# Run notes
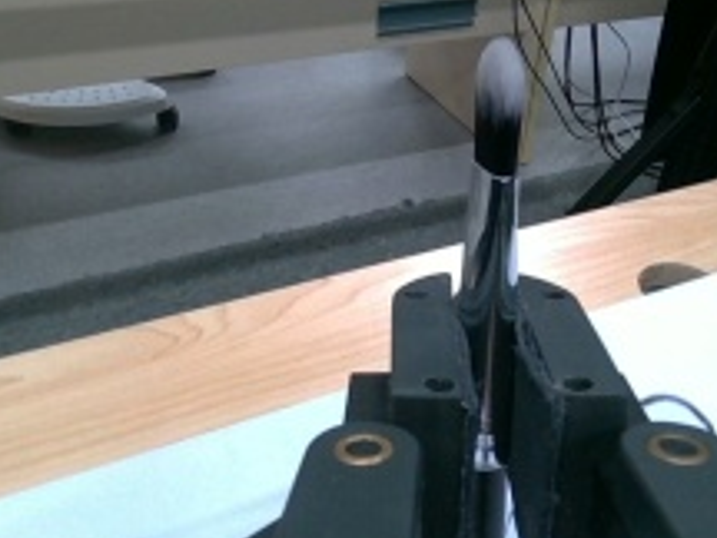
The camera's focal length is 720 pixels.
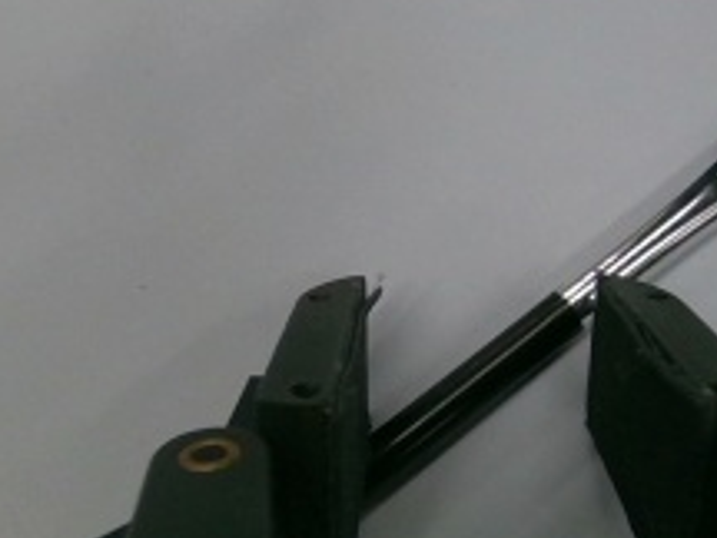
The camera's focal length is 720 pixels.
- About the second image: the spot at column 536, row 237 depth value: 0.12 meters.
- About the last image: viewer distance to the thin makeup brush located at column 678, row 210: 0.12 meters.
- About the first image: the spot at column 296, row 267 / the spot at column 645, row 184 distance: 0.88 meters.
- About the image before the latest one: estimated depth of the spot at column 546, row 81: 1.66 meters.
